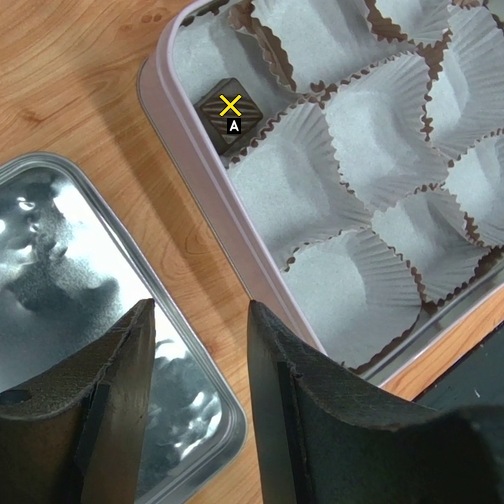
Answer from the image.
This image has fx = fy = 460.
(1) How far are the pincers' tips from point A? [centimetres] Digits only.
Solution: 10.7
